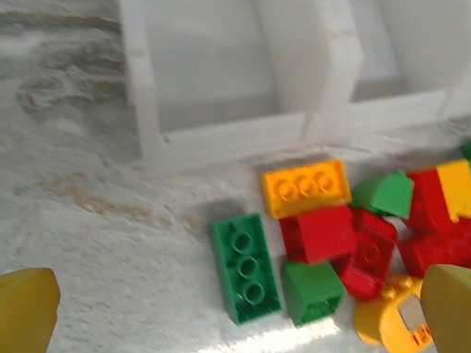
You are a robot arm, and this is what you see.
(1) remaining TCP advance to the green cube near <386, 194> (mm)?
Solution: ~150 mm
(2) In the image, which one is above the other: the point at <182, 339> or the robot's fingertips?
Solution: the robot's fingertips
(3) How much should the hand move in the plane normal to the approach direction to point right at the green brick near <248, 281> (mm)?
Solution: right: 7 mm, then down: 102 mm
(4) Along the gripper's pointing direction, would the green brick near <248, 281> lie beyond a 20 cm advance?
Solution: nope
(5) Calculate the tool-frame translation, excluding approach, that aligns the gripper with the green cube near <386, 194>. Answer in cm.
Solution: right: 10.5 cm, then down: 6.6 cm
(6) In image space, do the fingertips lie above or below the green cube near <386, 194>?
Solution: below
